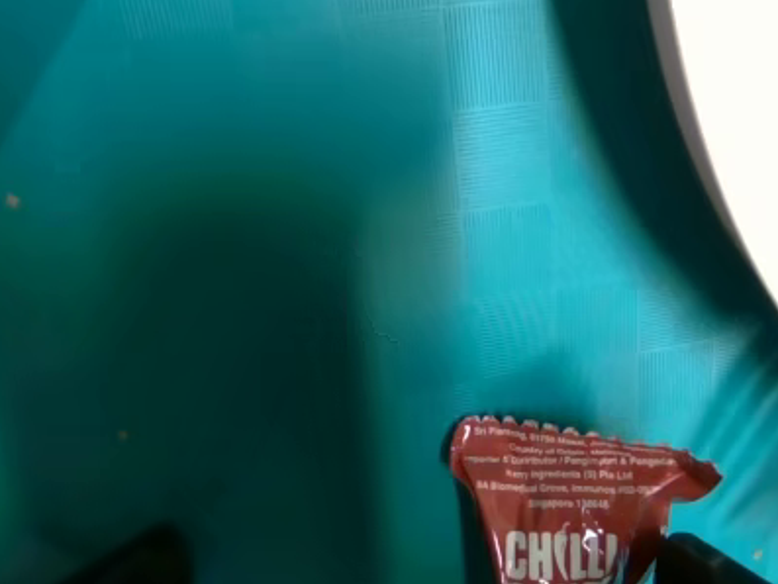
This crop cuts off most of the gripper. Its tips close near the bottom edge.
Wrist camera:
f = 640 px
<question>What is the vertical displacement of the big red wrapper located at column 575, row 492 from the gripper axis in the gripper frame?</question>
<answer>You need 0.6 inches up.</answer>
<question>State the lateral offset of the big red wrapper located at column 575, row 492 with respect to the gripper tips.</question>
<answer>Estimate: 0.8 inches right.</answer>
